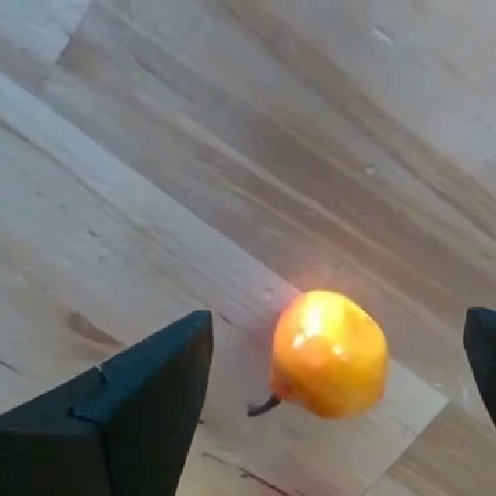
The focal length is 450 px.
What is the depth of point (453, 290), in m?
0.127
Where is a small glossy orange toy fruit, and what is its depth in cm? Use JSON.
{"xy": [329, 353], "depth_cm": 10.5}
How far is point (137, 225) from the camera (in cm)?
12.3
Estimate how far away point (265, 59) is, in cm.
11.4
